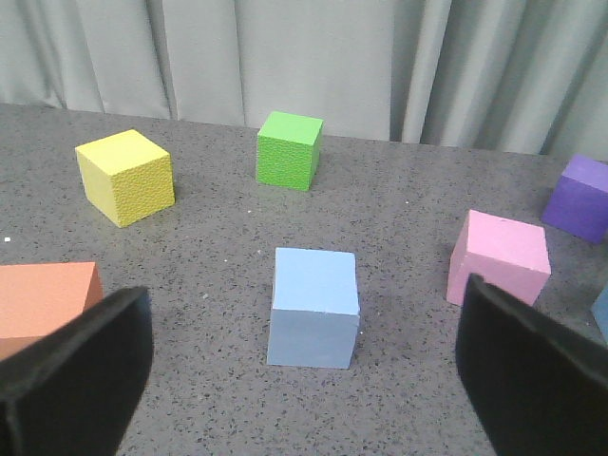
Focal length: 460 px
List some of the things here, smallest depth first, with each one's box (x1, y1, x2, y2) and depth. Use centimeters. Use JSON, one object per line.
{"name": "orange cube", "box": [0, 262, 103, 360], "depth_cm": 28.9}
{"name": "light blue cube", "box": [267, 248, 359, 369], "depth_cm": 30.4}
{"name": "pink cube", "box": [446, 210, 551, 305], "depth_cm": 36.6}
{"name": "yellow cube", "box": [76, 130, 175, 227], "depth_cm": 41.9}
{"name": "purple cube", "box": [542, 155, 608, 243], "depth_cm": 47.9}
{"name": "green cube", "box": [256, 111, 323, 191], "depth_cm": 48.5}
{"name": "white curtain", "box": [0, 0, 608, 160], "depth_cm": 60.9}

